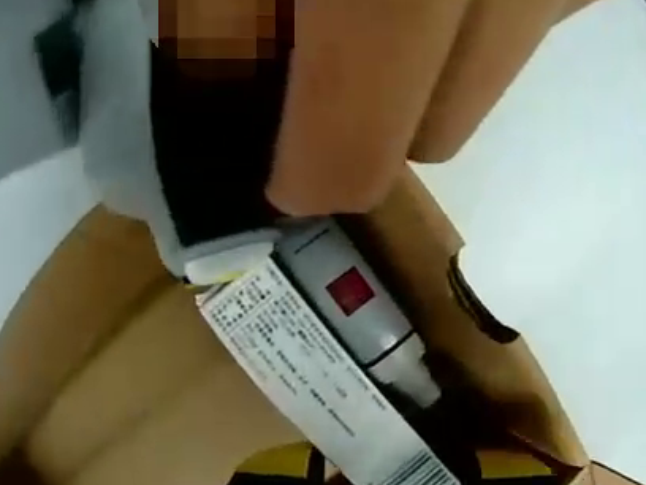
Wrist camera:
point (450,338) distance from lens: 4.2 in
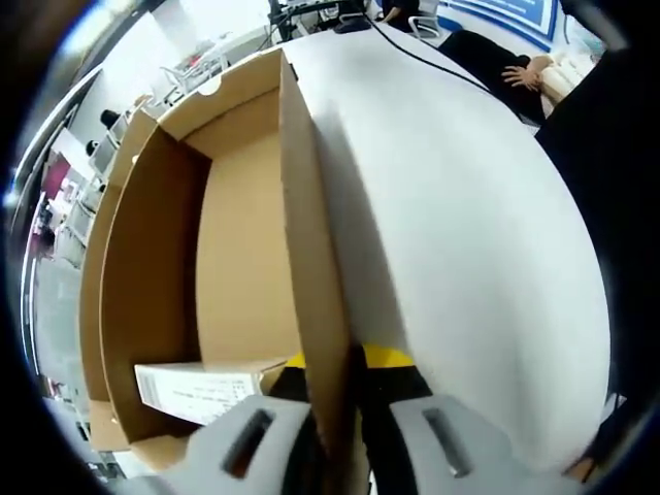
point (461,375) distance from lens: 4.2 in
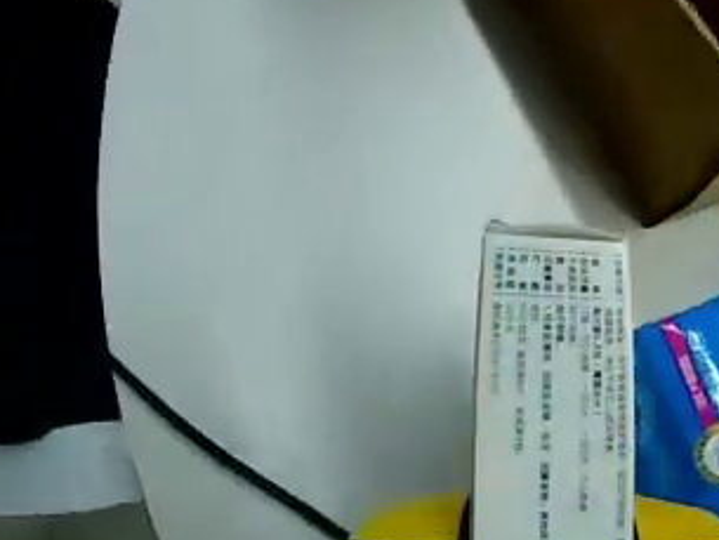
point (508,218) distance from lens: 7.9 in
